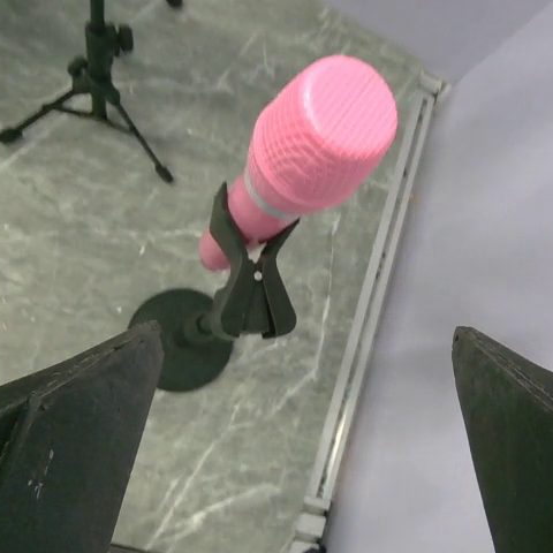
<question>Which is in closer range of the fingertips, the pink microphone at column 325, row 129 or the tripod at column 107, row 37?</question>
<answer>the pink microphone</answer>
